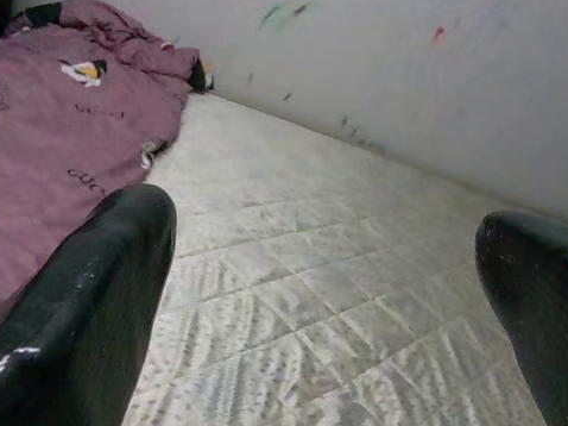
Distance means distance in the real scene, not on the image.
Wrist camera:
The distance from the spot at pixel (8,60) to the spot at pixel (94,27) is 291 millimeters.
From the look of it, the spot at pixel (94,27) is 1230 millimeters from the camera.
The depth of the spot at pixel (565,324) is 72 millimeters.
The depth of the spot at pixel (272,421) is 544 millimeters.
The distance from the spot at pixel (270,173) to the spot at pixel (82,118) is 396 millimeters.
Seen from the camera, the spot at pixel (270,173) lies at a depth of 1073 millimeters.
The camera sees the spot at pixel (504,392) at a depth of 726 millimeters.
Along the camera's viewing axis, the spot at pixel (8,60) is 1000 millimeters out.
